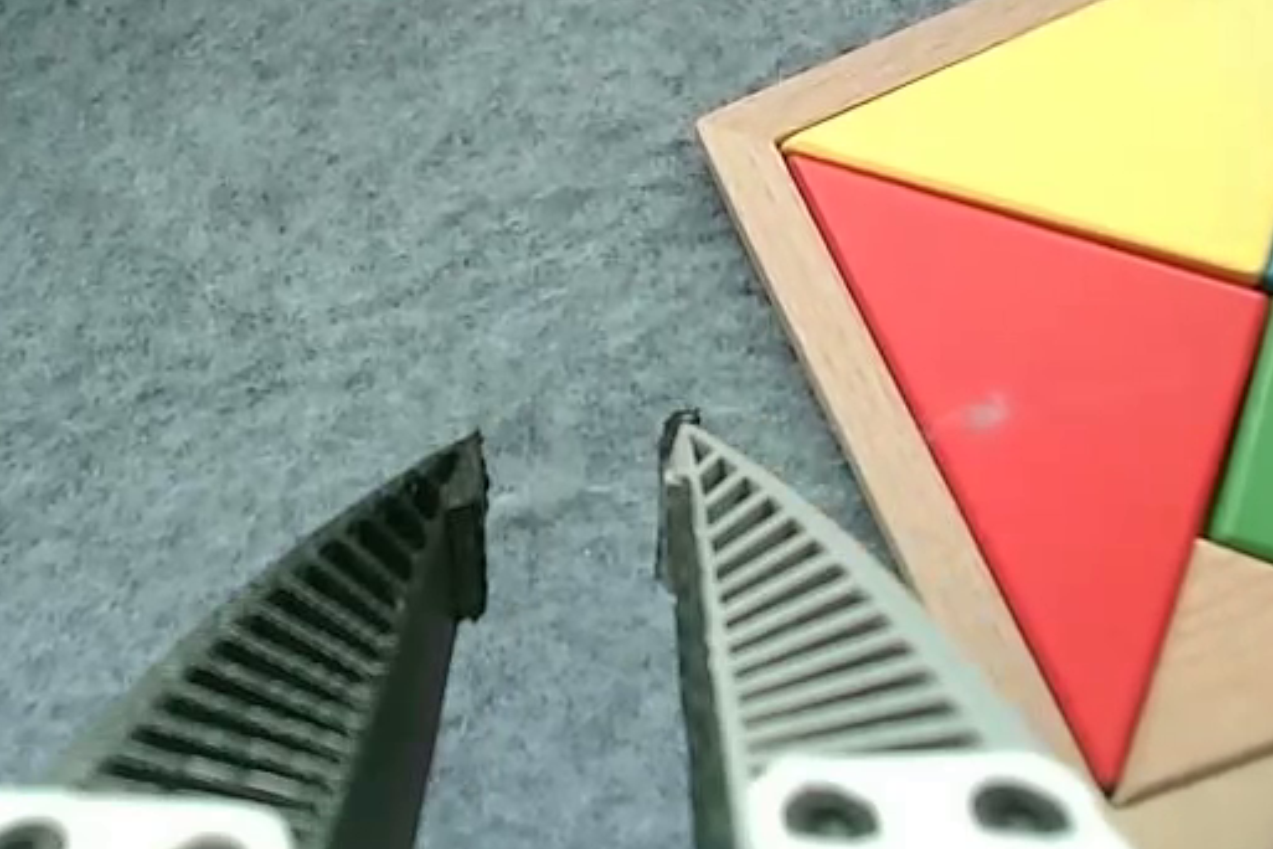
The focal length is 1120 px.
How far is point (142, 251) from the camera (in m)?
0.213
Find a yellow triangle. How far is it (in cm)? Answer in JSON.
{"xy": [1140, 120], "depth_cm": 16.4}
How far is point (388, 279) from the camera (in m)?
0.197
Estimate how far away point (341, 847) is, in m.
0.076
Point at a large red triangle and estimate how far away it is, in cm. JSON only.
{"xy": [1070, 368], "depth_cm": 15.4}
